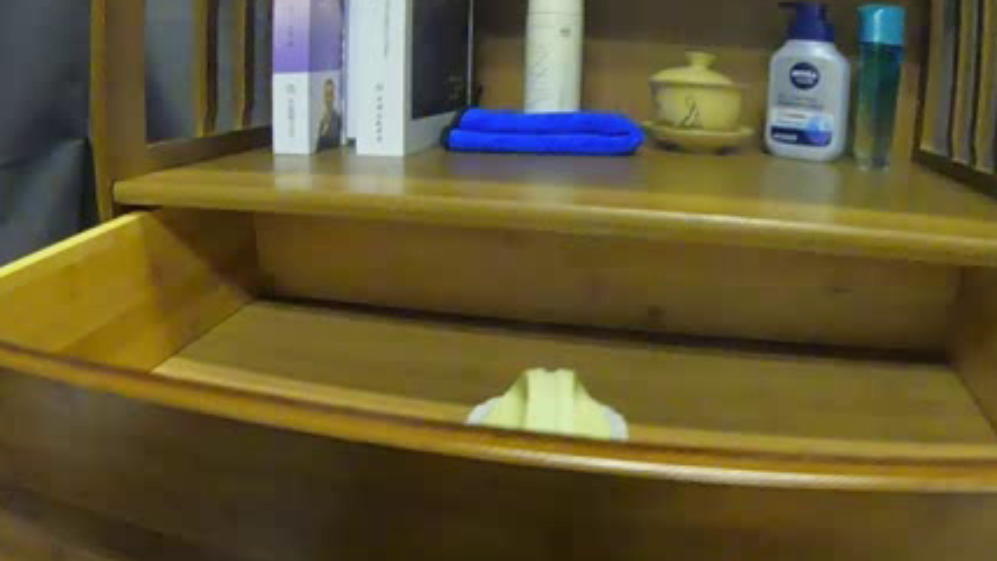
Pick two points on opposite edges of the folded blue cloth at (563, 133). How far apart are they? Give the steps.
True size ≈ 13.4 cm
Edges: (451, 129), (644, 136)
Size in pixels = √((644 − 451)² + (136 − 129)²) = 193 px
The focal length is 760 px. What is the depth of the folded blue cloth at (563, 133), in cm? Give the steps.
Distance from the camera = focal length × true size / size in pixels = 760 × 13.4 / 193 = 52.8 cm
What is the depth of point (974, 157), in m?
0.471
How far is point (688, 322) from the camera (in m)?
0.482
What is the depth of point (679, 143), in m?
0.546
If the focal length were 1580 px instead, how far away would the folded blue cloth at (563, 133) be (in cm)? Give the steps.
Distance from the camera = focal length × true size / size in pixels = 1580 × 13.4 / 193 = 109.7 cm
